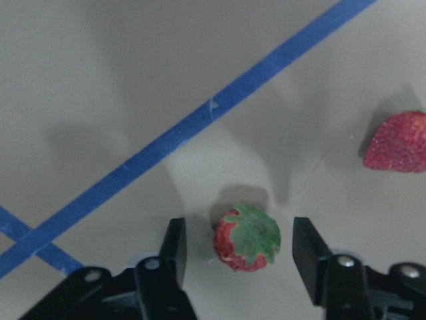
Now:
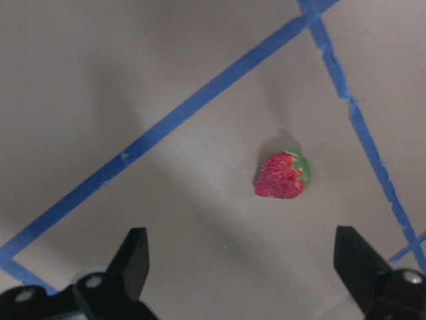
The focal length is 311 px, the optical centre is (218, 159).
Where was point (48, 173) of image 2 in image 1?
[108, 125]
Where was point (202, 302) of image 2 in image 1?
[273, 297]
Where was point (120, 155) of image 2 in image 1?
[207, 104]
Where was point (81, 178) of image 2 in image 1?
[152, 135]
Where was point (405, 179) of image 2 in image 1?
out of view
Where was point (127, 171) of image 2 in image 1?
[213, 128]
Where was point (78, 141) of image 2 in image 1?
[154, 80]
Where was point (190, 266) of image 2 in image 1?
hidden
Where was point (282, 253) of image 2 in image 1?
[371, 240]
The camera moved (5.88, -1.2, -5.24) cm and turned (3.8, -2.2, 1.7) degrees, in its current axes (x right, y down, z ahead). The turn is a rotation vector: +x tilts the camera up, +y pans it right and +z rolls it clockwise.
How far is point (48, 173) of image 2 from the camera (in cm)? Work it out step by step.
Same point in image 1: (108, 125)
Lens distortion: small
With the camera's turn undone = (108, 125) rotated by (-3.8, 2.2, -1.7) degrees = (121, 149)
Disparity in x = 121 - 48 = 73 px
Pixels from centre = 121 - 218 = -97 px
Depth = (focal length · move right - pixels from centre · move ahead) / disparity = (311 · 5.88 - (-97) · (-5.24)) / 73 = (1828.68 - 508.28) / 73 = 1320.4 / 73 = 18.1 cm
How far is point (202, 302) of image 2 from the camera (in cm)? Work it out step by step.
Same point in image 1: (273, 297)
Lens distortion: small
With the camera's turn undone = (273, 297) rotated by (-3.8, 2.2, -1.7) degrees = (292, 322)
Disparity in x = 292 - 202 = 90 px
Pixels from centre = 292 - 218 = 74 px
Depth = (focal length · move right - pixels from centre · move ahead) / disparity = (311 · 5.88 - 74 · (-5.24)) / 90 = (1828.68 - (-387.76)) / 90 = 2216.44 / 90 = 24.6 cm
